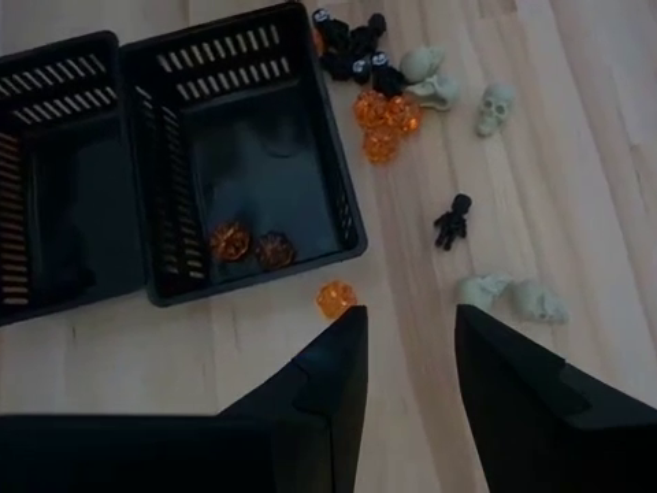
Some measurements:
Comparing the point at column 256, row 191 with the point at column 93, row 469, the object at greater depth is the point at column 256, row 191.
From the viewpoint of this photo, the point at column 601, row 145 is 11 inches away.
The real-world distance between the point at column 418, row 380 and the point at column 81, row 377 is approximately 8 inches.
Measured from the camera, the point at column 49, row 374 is 11 inches away.
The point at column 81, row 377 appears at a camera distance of 11 inches.
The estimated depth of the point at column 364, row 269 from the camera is 11 inches.
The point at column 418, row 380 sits 10 inches from the camera.
